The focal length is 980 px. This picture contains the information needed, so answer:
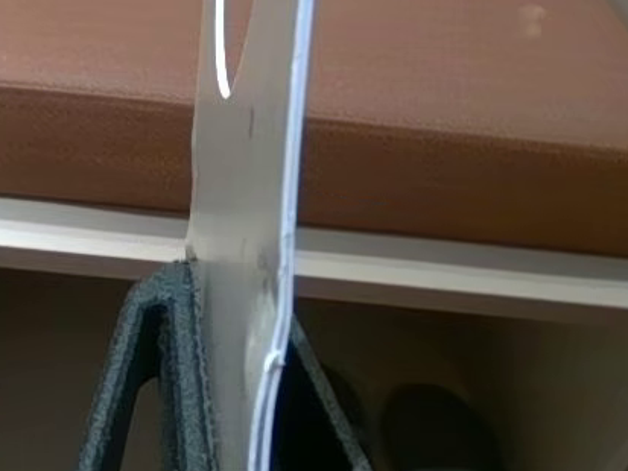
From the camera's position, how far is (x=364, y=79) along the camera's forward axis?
0.722 metres

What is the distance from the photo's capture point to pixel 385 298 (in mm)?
697

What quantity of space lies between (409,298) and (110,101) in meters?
0.243

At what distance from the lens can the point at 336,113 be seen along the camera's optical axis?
68.8 cm

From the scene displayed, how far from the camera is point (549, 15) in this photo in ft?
2.873

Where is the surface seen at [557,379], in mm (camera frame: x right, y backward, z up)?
(213, -941, -132)

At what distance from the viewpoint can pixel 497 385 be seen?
1075mm

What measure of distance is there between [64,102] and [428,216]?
0.869 ft

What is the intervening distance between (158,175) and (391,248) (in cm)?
17.1

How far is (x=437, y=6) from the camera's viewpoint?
0.853 metres

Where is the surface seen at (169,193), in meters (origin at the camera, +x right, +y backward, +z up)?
(-0.102, -0.697, 0.029)

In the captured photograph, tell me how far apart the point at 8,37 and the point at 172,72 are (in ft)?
0.393

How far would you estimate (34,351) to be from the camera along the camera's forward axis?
1.076 metres

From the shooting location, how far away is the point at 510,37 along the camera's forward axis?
827 millimetres

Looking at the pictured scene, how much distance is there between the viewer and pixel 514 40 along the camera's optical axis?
823 millimetres

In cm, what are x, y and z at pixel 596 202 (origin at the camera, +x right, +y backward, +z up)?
(18.8, -73.6, 1.9)

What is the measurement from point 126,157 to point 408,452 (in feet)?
1.622
